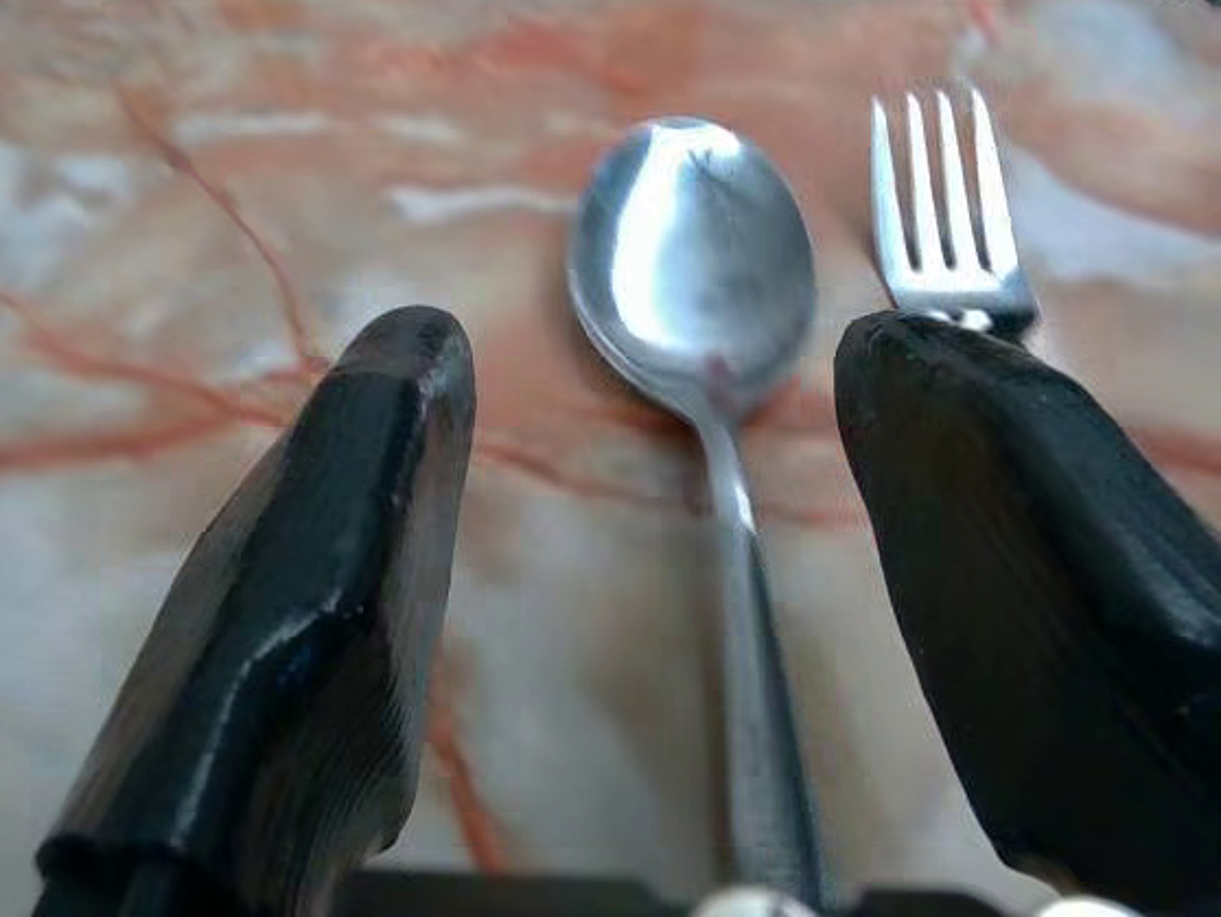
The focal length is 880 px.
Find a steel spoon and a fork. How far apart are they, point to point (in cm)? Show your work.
Steel spoon: pixel (694, 263), depth ≈ 13.7 cm
Fork: pixel (955, 287), depth ≈ 14.5 cm
Difference across the image ≈ 4.5 cm
Depth difference = 14.5 − 13.7 = 0.8 cm
Total distance = √(difference across the image² + depth difference²) = √(4.5² + 0.8²) = 4.6 cm
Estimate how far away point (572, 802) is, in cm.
9.7
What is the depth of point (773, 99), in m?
0.188
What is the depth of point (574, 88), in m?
0.198
